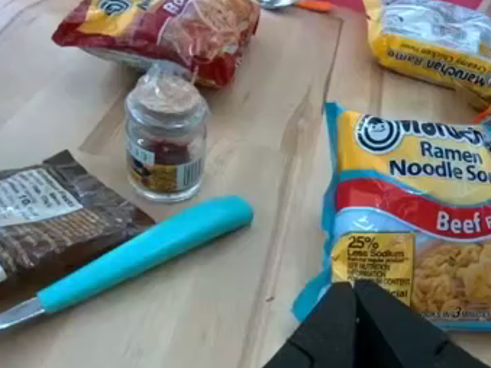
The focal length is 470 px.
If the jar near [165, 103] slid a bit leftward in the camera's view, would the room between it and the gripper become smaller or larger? larger
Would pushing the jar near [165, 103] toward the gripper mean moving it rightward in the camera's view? yes
